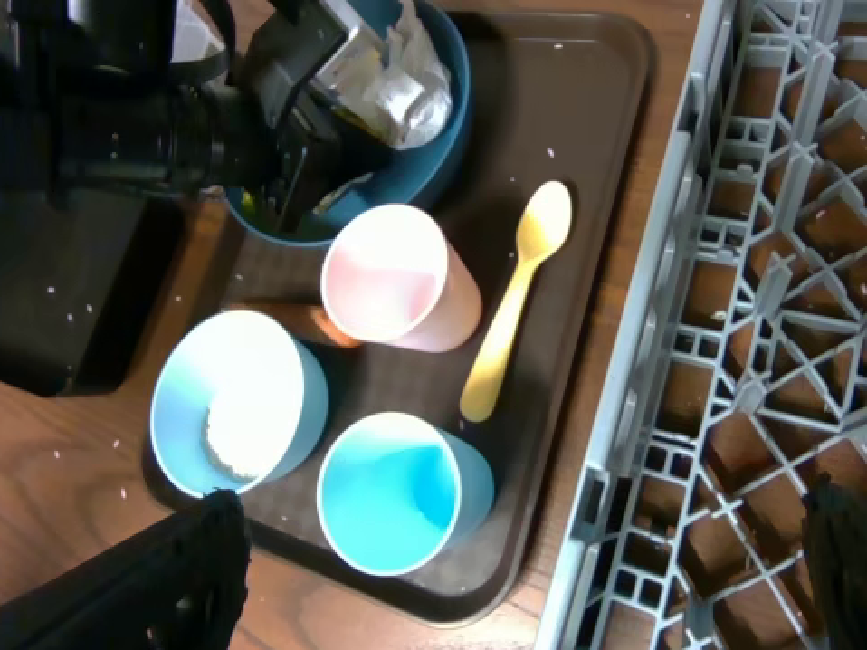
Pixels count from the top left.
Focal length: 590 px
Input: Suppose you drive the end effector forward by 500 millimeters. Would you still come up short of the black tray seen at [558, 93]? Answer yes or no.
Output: no
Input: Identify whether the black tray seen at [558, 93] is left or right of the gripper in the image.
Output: right
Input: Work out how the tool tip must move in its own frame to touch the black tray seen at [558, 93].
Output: right by 29 millimeters, then up by 47 millimeters, then forward by 369 millimeters
